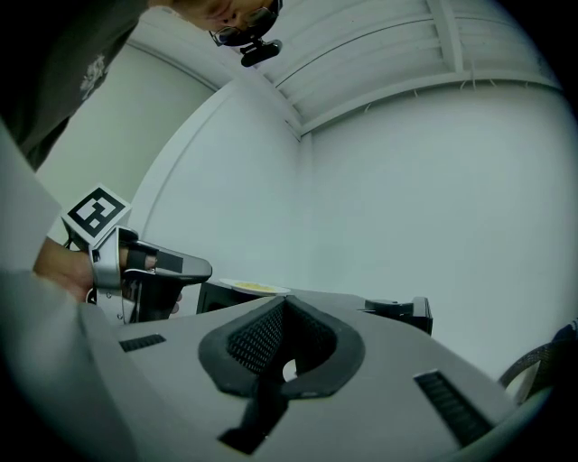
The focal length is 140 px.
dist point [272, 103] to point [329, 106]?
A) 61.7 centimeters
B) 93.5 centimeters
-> A
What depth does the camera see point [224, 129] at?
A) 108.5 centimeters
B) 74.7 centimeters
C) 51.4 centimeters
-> B
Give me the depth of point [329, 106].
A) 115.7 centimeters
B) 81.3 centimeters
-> A
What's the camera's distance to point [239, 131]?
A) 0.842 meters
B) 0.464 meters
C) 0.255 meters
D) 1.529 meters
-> A
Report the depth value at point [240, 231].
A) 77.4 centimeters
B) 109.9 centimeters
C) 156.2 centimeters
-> A
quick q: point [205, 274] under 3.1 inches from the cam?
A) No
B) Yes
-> A
